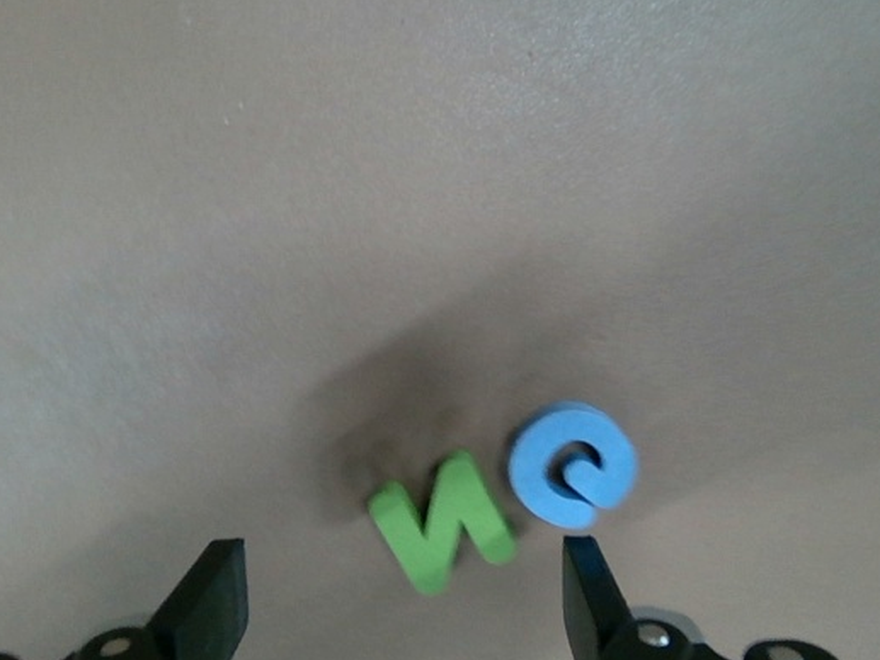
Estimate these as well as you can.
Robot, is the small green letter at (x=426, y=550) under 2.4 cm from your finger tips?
Yep.
